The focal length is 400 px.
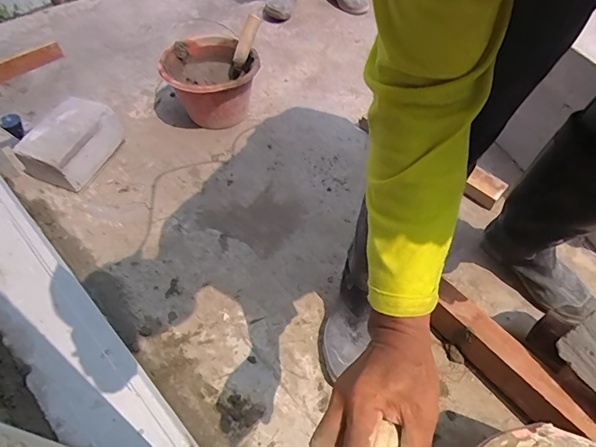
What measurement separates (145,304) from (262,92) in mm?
679

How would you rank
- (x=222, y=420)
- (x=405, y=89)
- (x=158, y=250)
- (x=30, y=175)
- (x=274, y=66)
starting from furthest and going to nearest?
(x=274, y=66) > (x=30, y=175) > (x=158, y=250) > (x=222, y=420) > (x=405, y=89)

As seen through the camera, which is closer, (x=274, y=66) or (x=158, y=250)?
(x=158, y=250)

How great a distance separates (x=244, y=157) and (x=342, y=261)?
0.381 m

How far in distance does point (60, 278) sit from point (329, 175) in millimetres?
611

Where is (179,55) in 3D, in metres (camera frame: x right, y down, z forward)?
(-0.303, -0.430, 1.035)

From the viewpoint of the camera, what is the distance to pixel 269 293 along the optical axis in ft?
2.573

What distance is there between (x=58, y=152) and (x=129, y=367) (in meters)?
0.597

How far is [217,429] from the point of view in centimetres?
64.1

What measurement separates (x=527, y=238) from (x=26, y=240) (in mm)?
805

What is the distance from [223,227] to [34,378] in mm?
474

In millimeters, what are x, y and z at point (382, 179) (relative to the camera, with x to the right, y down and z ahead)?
(71, -37, 336)

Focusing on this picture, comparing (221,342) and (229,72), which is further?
(229,72)

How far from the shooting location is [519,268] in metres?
0.763

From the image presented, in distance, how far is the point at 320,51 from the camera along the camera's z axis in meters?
1.303

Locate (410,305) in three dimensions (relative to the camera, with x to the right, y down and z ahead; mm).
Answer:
(95, 70, 342)

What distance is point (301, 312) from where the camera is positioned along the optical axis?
76.4cm

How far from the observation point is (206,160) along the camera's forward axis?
1009 mm

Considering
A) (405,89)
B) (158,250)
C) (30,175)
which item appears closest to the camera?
(405,89)

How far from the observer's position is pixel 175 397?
2.205ft

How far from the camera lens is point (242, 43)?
3.237 ft

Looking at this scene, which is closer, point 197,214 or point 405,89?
point 405,89

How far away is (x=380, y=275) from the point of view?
0.353 m
